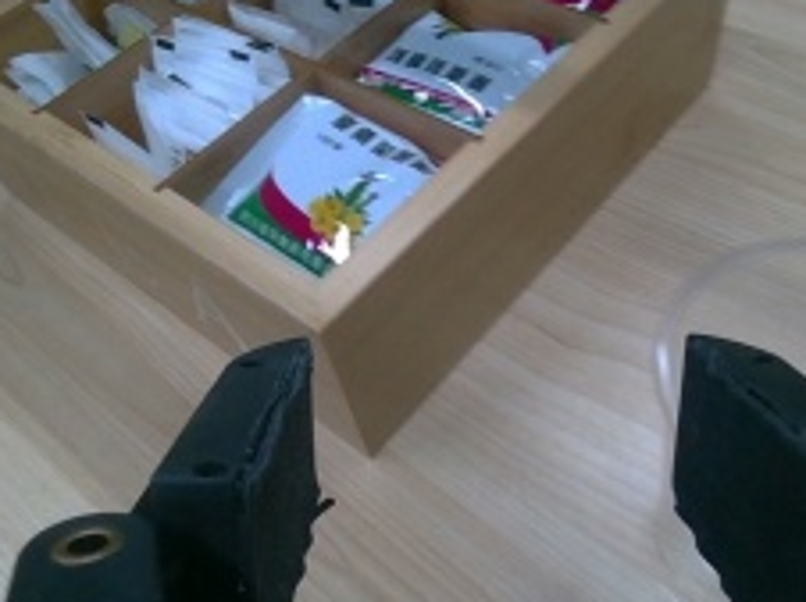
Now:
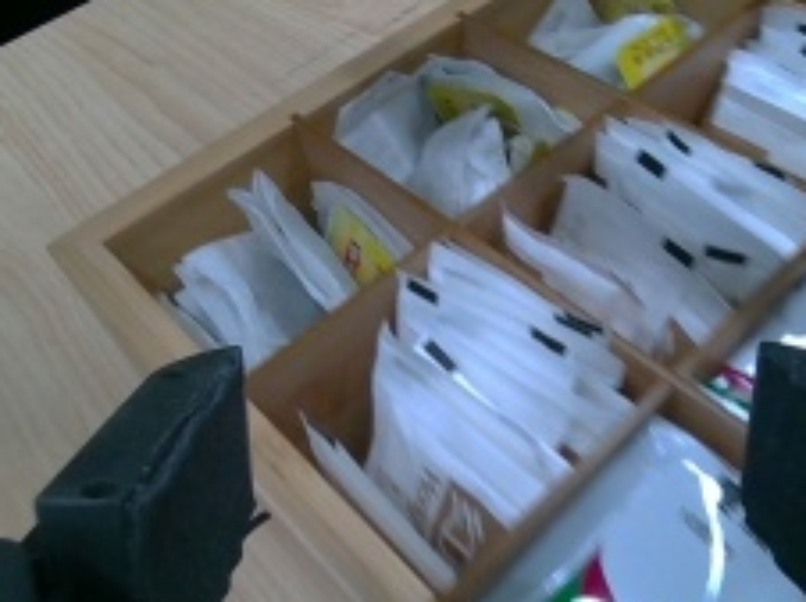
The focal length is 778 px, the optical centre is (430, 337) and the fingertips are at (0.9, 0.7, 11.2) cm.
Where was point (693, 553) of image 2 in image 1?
[322, 154]
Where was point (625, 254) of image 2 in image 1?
[306, 16]
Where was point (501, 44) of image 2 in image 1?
out of view
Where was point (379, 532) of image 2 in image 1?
[130, 163]
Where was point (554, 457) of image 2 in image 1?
[240, 115]
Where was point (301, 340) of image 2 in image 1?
[83, 81]
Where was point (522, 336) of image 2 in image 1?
[225, 57]
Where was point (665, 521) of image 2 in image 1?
[308, 144]
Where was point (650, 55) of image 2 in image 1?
out of view
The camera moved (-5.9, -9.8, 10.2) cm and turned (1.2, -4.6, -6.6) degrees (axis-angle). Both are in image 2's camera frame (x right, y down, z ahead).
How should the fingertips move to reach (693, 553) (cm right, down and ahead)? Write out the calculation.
In image 1: (322, 154)
Lens distortion: small
Corrected for the turn = (322, 154) rotated by (-1.2, 4.6, 6.6) degrees = (406, 165)
Parallax in y = 165 - 553 = -388 px
Pixels from centre = 165 - 337 = -172 px
Depth = (focal length * move down - pixels from centre * move ahead) / parallax = (778 * (-9.8) - (-172) * 10.2) / (-388) = (-7624.4 - (-1754.4)) / (-388) = -5870 / (-388) = 15.1 cm
Right of the camera = (x - centre x) * depth / focal length = (693 - 430) * 15.1 / 778 = 5.1 cm
Down from the camera = (y - centre y) * depth / focal length = (553 - 337) * 15.1 / 778 = 4.2 cm
From the fingertips = (right, down, depth) - fingertips = (5.1, 4.2, 15.1) - (0.9, 0.7, 11.2) = (4.2, 3.5, 3.9) cm
Would the fingertips close on that exact spot? no
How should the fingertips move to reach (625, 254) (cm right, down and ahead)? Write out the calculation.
In image 1: (306, 16)
Lens distortion: small
Corrected for the turn = (306, 16) rotated by (-1.2, 4.6, 6.6) degrees = (406, 29)
Parallax in y = 29 - 254 = -225 px
Pixels from centre = 29 - 337 = -308 px
Depth = (focal length * move down - pixels from centre * move ahead) / parallax = (778 * (-9.8) - (-308) * 10.2) / (-225) = (-7624.4 - (-3141.6)) / (-225) = -4482.8 / (-225) = 19.9 cm
Right of the camera = (x - centre x) * depth / focal length = (625 - 430) * 19.9 / 778 = 5.0 cm
Down from the camera = (y - centre y) * depth / focal length = (254 - 337) * 19.9 / 778 = -2.1 cm
From the fingertips = (right, down, depth) - fingertips = (5.0, -2.1, 19.9) - (0.9, 0.7, 11.2) = (4.1, -2.8, 8.7) cm
Would the fingertips close on that exact spot? no
